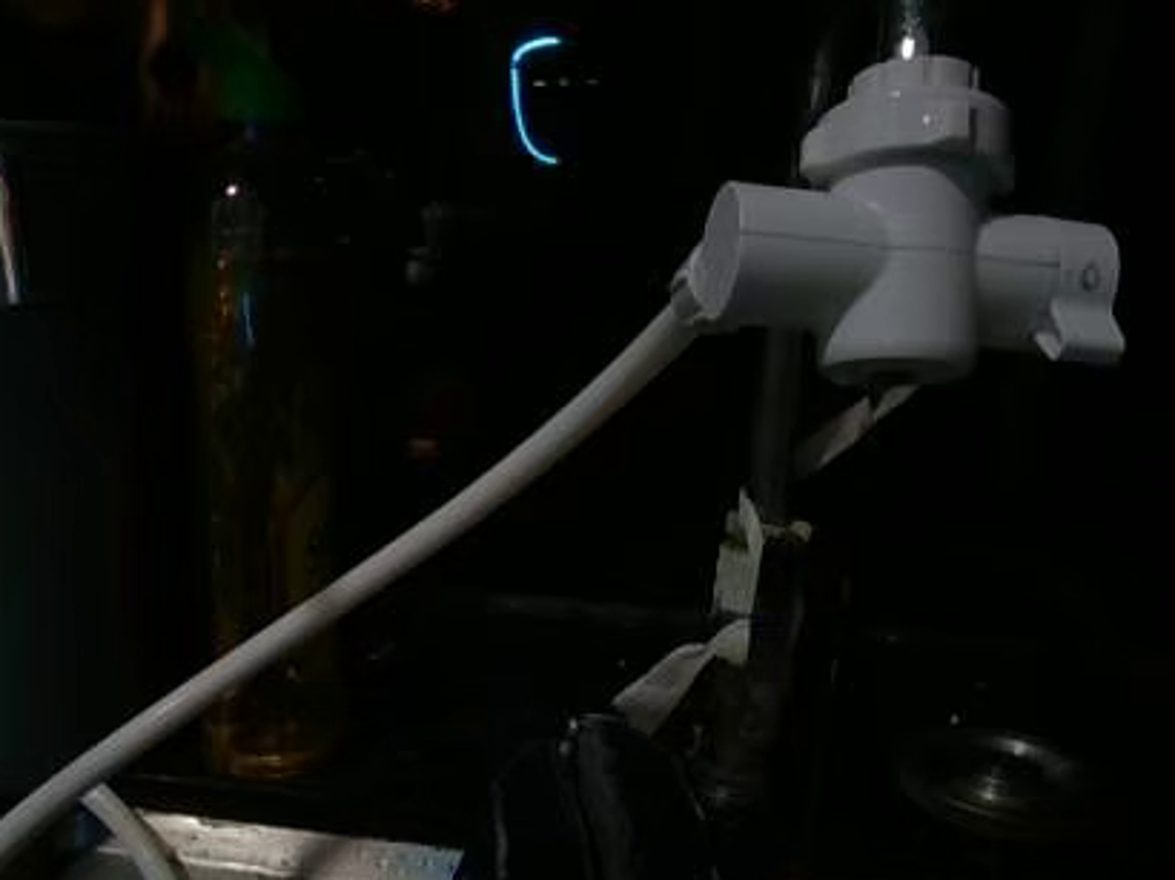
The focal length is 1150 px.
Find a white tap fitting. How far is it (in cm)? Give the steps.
Pixel: (892, 262)
Edges: (875, 67), (909, 383)
Apparent size = sqrt((909 - 875)^2 + (383 - 67)^2) = 318 px
Actual size ≈ 6.2 cm
Distance from the camera = focal length * actual size / apparent size = 1150 * 6.2 / 318 = 22.4 cm
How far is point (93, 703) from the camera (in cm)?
42.8
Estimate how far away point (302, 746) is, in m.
0.453
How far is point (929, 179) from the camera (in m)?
0.218
